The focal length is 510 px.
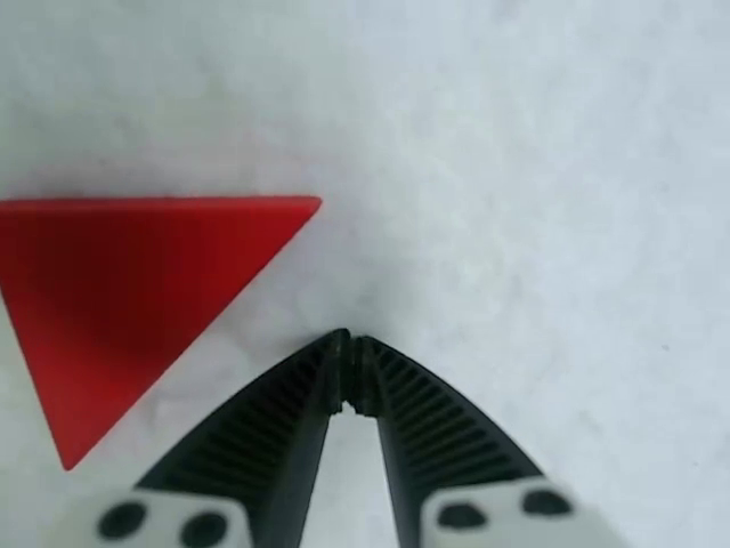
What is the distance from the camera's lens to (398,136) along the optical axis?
0.096 metres

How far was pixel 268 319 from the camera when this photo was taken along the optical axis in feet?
0.375

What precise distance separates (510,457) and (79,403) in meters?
0.091

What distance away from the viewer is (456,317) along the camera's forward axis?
11.2cm

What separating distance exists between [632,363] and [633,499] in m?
0.041

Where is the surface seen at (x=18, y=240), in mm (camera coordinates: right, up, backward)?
(-69, 7, -100)

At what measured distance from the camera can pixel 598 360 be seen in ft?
0.374

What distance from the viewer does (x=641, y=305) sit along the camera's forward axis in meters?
0.108

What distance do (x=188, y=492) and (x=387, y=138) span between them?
0.069 m

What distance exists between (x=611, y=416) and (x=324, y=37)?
0.336ft

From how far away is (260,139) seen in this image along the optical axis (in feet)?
0.322

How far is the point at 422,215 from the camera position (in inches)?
4.03

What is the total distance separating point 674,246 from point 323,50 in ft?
0.253

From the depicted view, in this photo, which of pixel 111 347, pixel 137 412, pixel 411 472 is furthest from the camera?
pixel 137 412

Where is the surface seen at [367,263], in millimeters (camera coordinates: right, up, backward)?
(-2, 2, -107)

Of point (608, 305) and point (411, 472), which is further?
point (608, 305)

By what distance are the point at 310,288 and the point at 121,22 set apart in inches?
2.36

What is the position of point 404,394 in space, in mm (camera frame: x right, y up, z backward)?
(5, -23, -99)

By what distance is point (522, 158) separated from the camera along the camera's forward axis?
0.097 metres

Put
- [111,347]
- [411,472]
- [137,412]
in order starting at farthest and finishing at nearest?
1. [137,412]
2. [111,347]
3. [411,472]

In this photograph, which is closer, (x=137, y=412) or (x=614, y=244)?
(x=614, y=244)

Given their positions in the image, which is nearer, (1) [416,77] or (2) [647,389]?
(1) [416,77]

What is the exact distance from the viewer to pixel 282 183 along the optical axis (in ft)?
0.333
